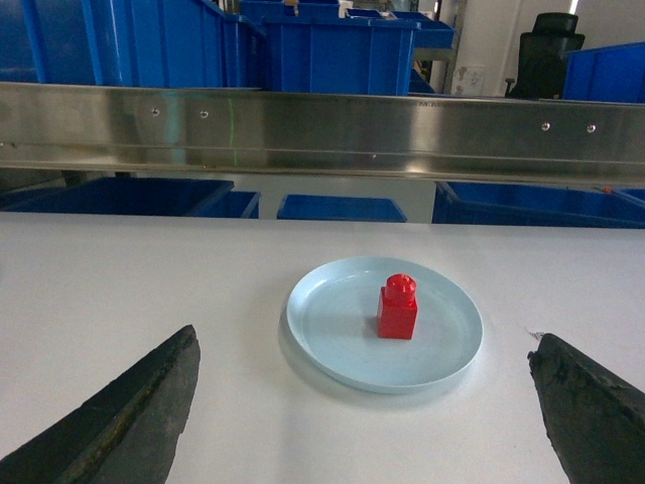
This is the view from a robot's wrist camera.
In the left-right direction, the small red plastic block at pixel [397, 301] is displaced from the claw by 46 mm to the right.
The left-right offset of the pale blue round plate with respect to the end effector is 10 mm to the left.
Depth-wise, along the approach, the small red plastic block at pixel [397, 301] lies in front of the fingers by 204 mm.
